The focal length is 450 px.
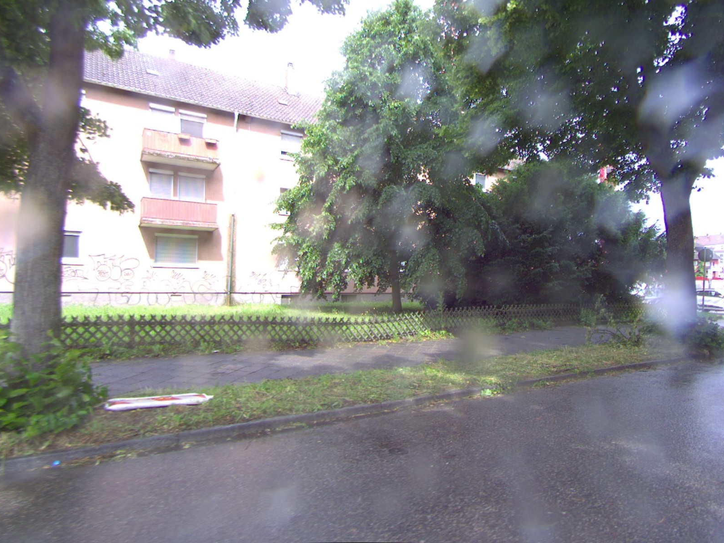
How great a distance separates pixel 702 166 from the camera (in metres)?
9.91

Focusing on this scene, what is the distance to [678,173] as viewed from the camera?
10.0 metres

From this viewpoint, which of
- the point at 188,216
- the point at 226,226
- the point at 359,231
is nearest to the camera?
the point at 359,231

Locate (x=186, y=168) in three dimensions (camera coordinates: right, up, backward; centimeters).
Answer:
(-806, 458, -2054)

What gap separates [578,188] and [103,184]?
18.6 meters

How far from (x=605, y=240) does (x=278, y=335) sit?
1438cm

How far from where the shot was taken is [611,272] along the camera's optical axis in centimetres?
1773

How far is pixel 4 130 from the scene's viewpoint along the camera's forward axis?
515 centimetres

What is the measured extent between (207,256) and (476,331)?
13.9 metres

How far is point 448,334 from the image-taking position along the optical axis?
1124 centimetres

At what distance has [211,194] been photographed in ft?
69.3

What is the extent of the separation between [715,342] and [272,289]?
702 inches

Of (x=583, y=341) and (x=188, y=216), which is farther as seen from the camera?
(x=188, y=216)

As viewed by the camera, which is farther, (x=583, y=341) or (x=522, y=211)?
(x=522, y=211)

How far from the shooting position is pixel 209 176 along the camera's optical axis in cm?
2105

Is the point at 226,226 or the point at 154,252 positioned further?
the point at 226,226

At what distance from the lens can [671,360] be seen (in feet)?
29.4

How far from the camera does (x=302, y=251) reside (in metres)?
16.9

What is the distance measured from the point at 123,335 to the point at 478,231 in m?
12.8

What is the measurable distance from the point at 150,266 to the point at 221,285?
3175 mm

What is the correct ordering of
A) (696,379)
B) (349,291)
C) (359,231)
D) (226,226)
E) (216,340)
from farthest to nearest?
(349,291) > (226,226) > (359,231) > (696,379) > (216,340)

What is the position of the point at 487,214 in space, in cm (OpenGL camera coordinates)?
(488, 214, -1736)

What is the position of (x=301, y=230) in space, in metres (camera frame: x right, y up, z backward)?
(-2.40, 1.56, -17.49)
